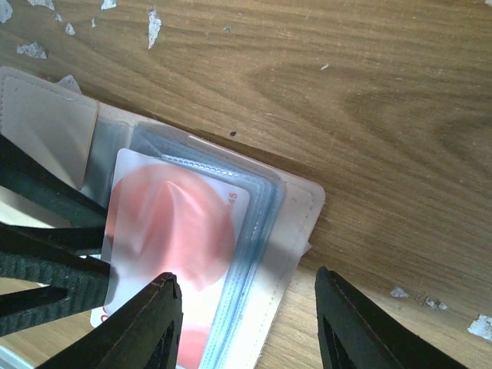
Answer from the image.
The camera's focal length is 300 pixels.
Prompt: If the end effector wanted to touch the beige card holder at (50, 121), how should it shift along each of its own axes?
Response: About 0.096 m left, 0.036 m up and 0.072 m forward.

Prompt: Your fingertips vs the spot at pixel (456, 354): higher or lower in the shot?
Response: In the shot, the fingertips appear higher than the spot at pixel (456, 354).

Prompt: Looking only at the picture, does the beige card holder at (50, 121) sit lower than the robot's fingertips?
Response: No.

